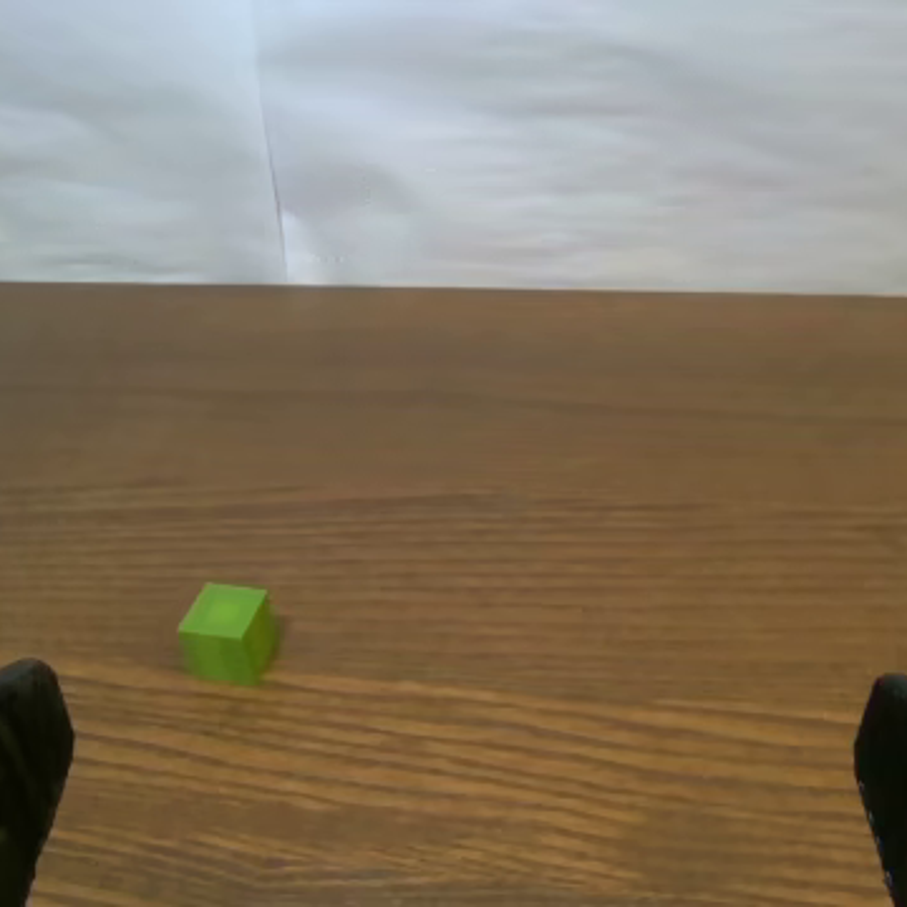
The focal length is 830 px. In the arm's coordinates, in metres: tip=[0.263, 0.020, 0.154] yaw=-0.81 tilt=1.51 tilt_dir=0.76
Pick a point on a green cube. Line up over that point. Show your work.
Green cube: pixel (228, 628)
Going straight down, the gripper lands: below the picture
Offset right in the picture ≈ -0.095 m
Offset up in the picture ≈ 0.164 m
Picture right, in the arm's axes = (cos(yaw), sin(yaw)) = (cos(-0.81), sin(-0.81)) = (0.689, -0.724)
Picture up, in the arm's axes = (-sin(yaw), cos(yaw)) = (0.724, 0.689)
Move = offset right * picture right + offset up * picture up = -0.095 * (0.689, -0.724) + 0.164 * (0.724, 0.689) = (0.053, 0.182) m
New position = tip + move = (0.263, 0.020) + (0.053, 0.182) = (0.316, 0.202) m
Length of the move = sqrt(0.053^2 + 0.182^2) = 0.190 m
Lined up to begin with (within 0.02 m)? 0.190 >= 0.02, so no
